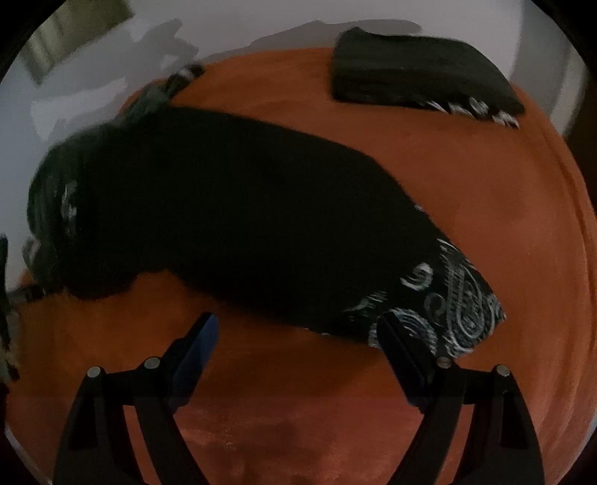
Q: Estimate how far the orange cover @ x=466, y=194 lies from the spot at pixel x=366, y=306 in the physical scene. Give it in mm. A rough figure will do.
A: 162
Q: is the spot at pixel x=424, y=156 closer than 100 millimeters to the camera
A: no
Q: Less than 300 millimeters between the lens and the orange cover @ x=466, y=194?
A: yes
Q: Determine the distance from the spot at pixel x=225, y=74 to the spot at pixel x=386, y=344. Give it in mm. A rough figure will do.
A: 629
